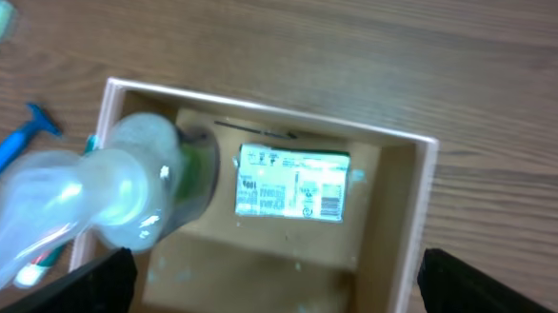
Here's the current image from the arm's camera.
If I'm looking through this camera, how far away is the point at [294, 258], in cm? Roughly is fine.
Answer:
27cm.
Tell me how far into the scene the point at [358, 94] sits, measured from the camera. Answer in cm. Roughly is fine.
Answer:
27cm.
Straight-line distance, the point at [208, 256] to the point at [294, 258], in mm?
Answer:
78mm.
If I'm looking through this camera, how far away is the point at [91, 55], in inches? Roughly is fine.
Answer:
11in.
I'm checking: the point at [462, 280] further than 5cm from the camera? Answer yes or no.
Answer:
Yes.
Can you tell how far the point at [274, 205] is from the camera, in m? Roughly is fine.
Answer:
0.25m.
